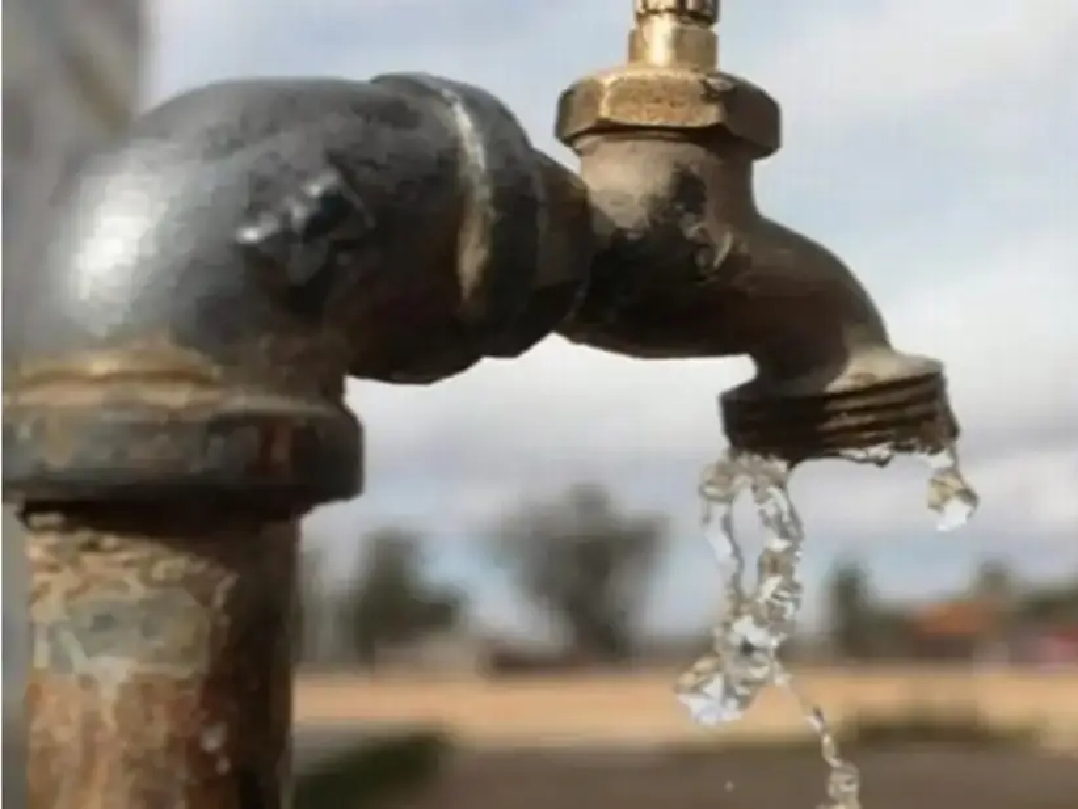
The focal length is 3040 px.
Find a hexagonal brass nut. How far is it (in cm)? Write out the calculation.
Location: (670, 105)
Endpoints: (560, 100), (778, 110)
Apparent size = sqrt((778 - 560)^2 + (110 - 100)^2) = 218 px
True size ≈ 2.5 cm
Depth = focal length * true size / apparent size = 3040 * 2.5 / 218 = 34.9 cm
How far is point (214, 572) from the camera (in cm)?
30.1
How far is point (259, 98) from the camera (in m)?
0.31
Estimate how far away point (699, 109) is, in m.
0.35
